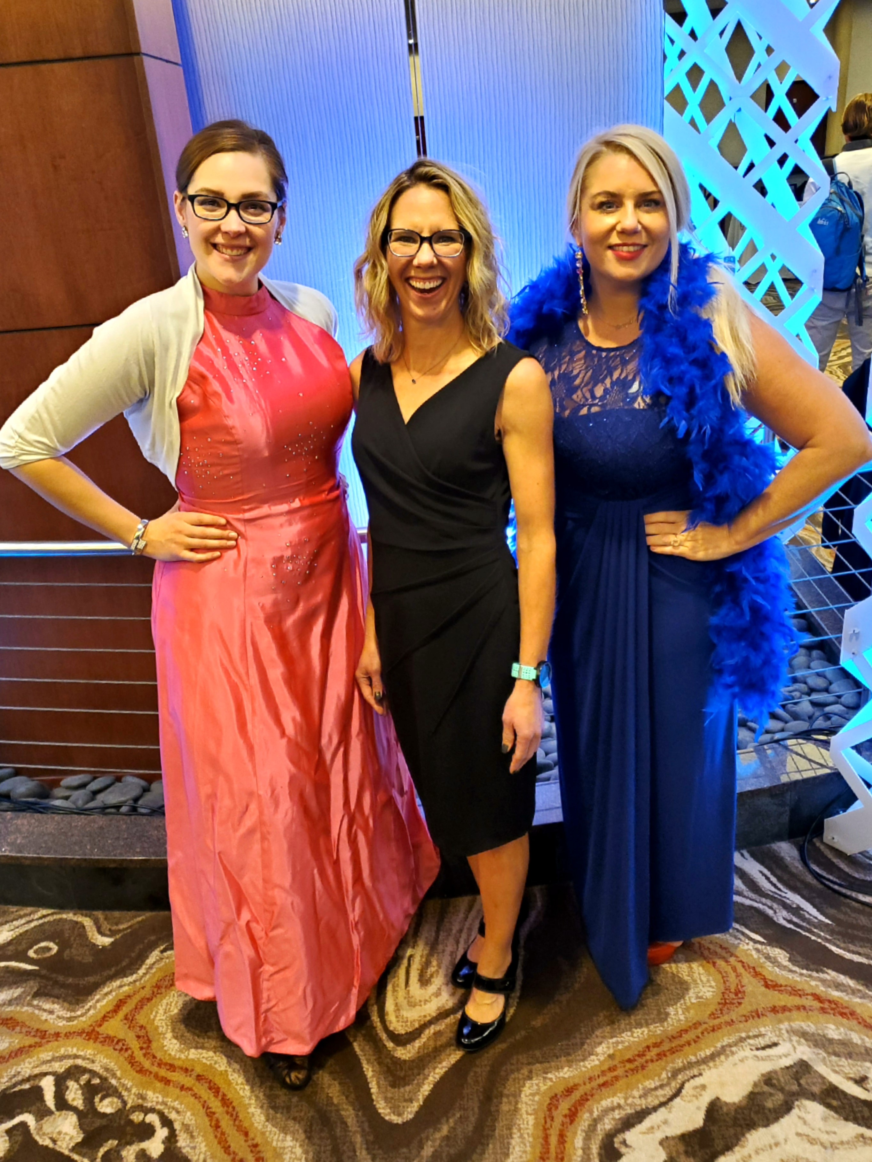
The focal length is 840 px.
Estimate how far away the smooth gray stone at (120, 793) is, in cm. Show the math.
Edge pixels: (97, 799), (143, 786)
Physical size ≈ 14.4 cm
Size in the image = √((143 - 97)² + (799 - 786)²) = 48 px
Depth = focal length · physical size / size in the image = 840 · 14.4 / 48 = 252.0 cm
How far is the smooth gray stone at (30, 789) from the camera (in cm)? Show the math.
Edge pixels: (10, 791), (50, 791)
Physical size ≈ 12.4 cm
Size in the image = 50 - 10 = 40 px
Depth = focal length · physical size / size in the image = 840 · 12.4 / 40 = 260.4 cm
